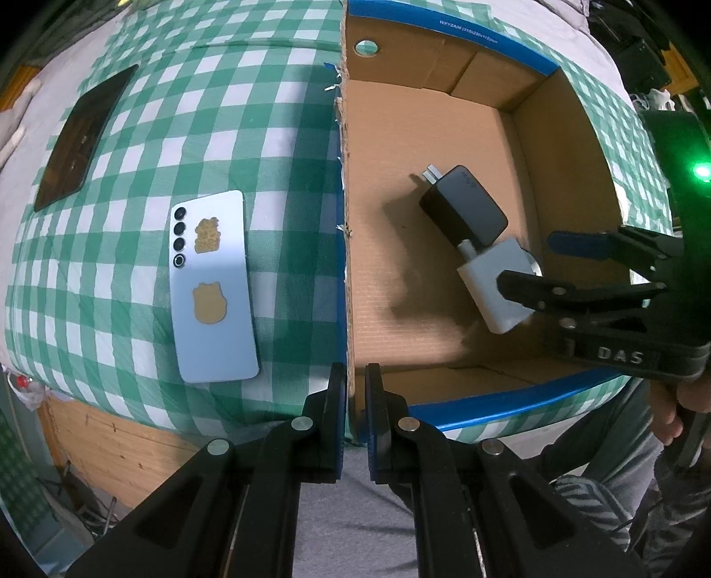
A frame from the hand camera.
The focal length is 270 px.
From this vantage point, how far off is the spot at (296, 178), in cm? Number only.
21.9
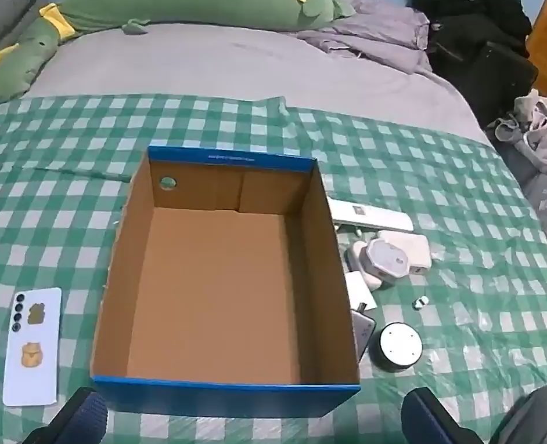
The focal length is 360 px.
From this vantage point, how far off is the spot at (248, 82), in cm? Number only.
80.8
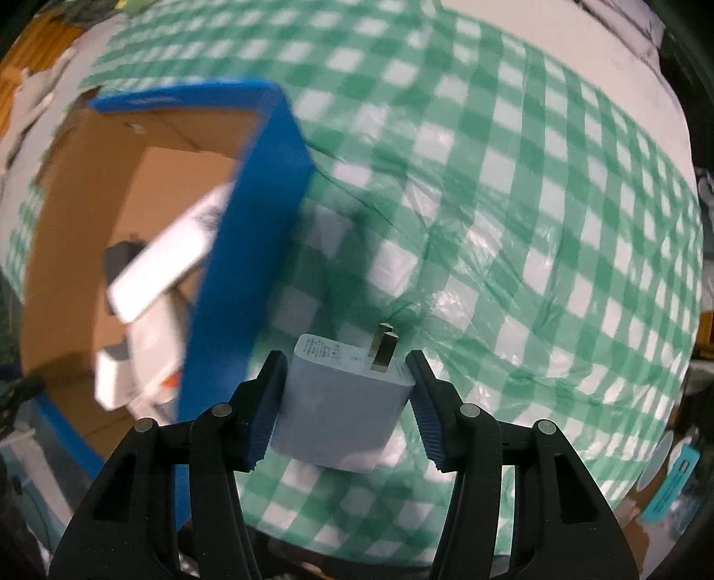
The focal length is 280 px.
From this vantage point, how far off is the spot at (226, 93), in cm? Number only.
11.2
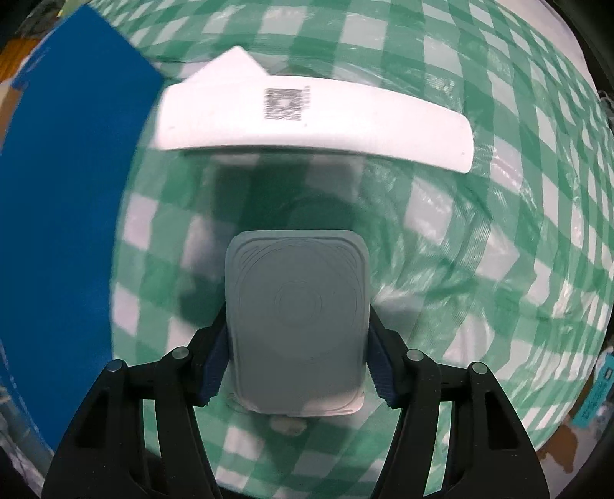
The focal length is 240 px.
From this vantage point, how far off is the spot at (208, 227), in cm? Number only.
12.1
